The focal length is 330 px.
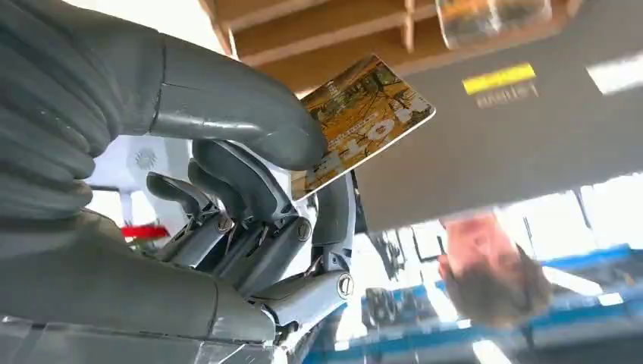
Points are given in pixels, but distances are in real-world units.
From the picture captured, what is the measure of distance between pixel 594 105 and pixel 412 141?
17.9 centimetres

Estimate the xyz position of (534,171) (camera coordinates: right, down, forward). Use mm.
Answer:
(204, -13, 313)

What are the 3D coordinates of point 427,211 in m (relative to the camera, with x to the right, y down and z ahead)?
(0.103, 0.026, 0.322)

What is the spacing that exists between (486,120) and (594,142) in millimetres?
97

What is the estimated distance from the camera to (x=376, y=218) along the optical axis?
1.091 feet

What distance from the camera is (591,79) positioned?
33.6 cm

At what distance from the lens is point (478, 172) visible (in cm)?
32.5

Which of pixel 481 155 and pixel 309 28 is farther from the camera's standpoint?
pixel 481 155

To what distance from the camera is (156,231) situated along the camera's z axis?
1391 millimetres

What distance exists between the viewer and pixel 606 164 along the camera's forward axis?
11.82 inches

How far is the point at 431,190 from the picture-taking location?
1.079 feet

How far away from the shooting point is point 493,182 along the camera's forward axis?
1.043 feet

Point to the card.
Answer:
(364, 122)

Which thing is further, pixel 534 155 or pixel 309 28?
pixel 534 155

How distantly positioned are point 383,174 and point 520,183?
130mm

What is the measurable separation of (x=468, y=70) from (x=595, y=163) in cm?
15.8

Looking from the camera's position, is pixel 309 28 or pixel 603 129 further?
pixel 603 129

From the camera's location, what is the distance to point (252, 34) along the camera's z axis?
0.618ft
